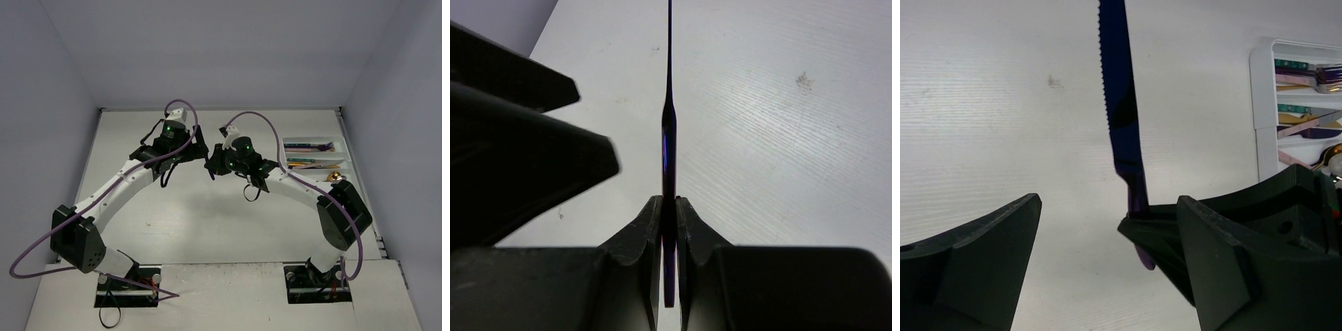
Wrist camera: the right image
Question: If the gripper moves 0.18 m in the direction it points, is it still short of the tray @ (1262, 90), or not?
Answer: yes

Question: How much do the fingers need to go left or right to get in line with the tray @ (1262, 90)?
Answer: right by 233 mm

